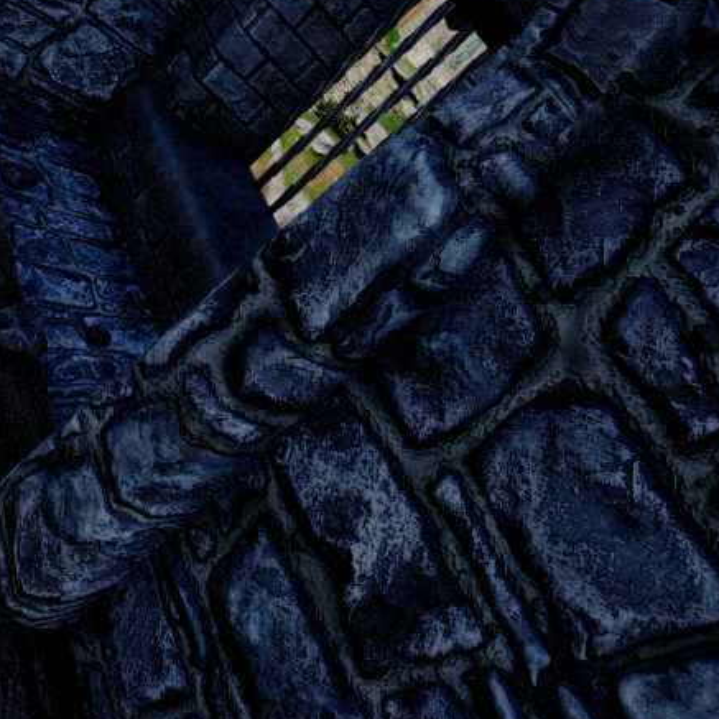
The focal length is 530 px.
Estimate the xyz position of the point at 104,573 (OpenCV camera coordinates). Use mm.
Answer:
(-858, 716, 1910)

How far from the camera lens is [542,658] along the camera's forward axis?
1.25 meters

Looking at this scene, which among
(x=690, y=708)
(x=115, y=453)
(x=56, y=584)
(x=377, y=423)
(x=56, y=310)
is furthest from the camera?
(x=56, y=310)

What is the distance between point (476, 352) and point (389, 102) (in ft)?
7.85

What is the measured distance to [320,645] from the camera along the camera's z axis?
61.9 inches

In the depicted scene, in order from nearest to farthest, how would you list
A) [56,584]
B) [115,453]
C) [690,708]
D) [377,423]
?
[690,708] → [377,423] → [115,453] → [56,584]

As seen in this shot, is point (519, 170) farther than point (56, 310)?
No

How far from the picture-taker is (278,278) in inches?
55.0

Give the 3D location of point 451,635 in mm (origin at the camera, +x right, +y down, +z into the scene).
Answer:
(236, 687, 1371)

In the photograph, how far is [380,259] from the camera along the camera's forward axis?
4.09 ft

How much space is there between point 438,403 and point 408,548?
1.29 feet

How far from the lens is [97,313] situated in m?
3.26

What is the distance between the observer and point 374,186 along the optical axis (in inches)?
49.5

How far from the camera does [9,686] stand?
199 cm

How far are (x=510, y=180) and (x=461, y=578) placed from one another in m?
1.00

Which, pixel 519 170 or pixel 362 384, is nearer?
pixel 519 170

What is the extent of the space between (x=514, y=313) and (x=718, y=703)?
0.90 m

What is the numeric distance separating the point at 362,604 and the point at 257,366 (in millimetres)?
717

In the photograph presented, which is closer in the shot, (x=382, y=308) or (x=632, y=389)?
(x=632, y=389)

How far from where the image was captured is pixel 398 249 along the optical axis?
1.23m

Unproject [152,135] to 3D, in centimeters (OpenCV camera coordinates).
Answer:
(-133, -146, 339)

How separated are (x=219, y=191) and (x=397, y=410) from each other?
2.52 meters

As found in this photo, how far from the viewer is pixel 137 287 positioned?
12.0 ft
